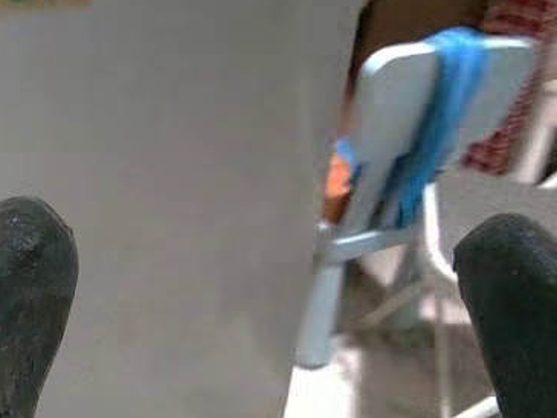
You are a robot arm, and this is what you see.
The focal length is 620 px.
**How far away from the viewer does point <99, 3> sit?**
27.0 cm

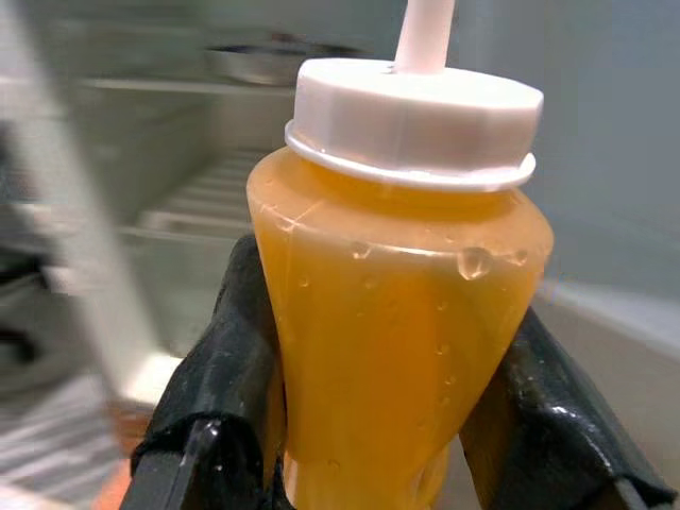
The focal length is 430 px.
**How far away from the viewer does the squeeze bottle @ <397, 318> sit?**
5.6 cm

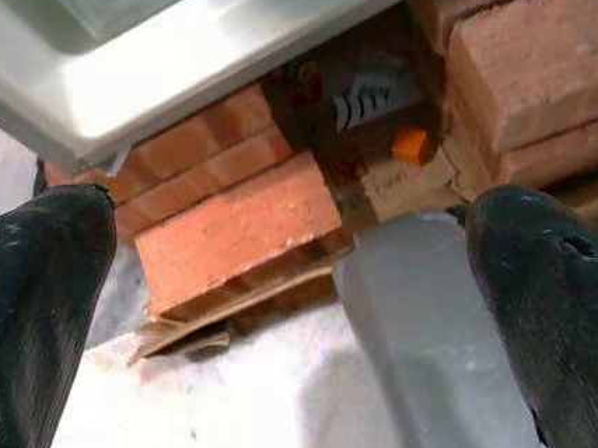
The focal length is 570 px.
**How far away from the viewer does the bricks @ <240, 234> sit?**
54.9 cm

